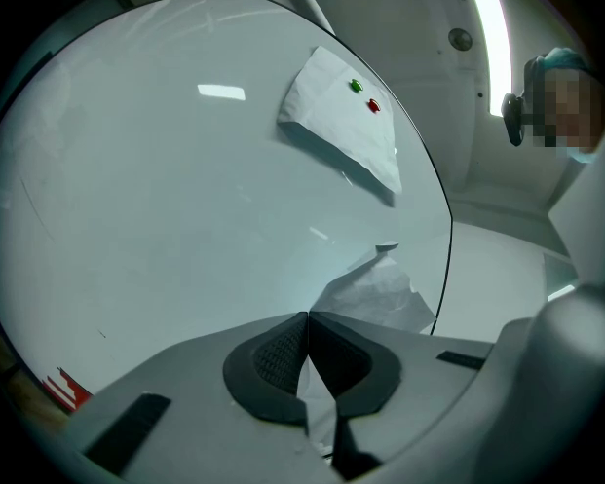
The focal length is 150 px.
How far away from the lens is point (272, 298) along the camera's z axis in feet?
0.371

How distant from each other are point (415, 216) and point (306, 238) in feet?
0.844

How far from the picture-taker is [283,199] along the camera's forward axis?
0.120 metres

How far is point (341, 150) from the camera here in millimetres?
143

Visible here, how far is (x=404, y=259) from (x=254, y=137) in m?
0.268

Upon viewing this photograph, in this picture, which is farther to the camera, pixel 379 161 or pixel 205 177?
pixel 379 161

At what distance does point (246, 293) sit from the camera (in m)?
0.104

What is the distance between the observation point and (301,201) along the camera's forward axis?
129mm

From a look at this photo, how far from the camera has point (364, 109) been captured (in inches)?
7.44

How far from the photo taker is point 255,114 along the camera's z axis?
4.26 inches

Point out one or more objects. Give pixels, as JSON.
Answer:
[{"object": "paper", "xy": [378, 289]}]

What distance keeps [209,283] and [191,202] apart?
59mm

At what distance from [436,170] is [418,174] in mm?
269

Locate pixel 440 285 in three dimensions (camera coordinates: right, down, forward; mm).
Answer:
(451, 146, 361)

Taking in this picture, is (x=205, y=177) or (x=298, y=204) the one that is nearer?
(x=205, y=177)

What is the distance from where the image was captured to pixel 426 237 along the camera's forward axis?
0.276 m

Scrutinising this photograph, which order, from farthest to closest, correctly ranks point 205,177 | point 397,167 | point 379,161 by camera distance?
point 397,167
point 379,161
point 205,177

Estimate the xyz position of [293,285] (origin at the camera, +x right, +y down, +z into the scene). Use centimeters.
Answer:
(-0.8, 3.7, 12.2)
